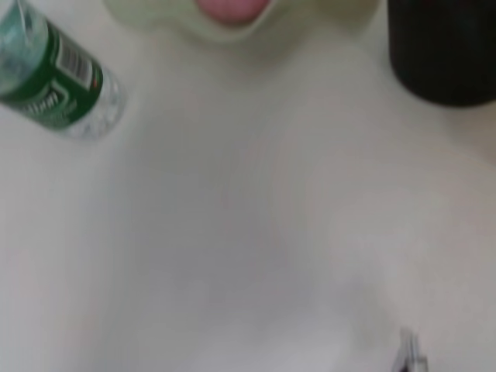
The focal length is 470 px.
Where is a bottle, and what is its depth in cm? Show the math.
Location: (54, 83)
Edges: (16, 111), (74, 42)
Span in pixels = √((74 - 16)² + (111 - 42)²) = 90 px
True span ≈ 5.2 cm
Distance = focal length × true span / span in pixels = 470 × 5.2 / 90 = 27.2 cm
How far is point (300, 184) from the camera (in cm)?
27.7
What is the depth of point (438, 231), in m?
0.249
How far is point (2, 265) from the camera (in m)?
0.322
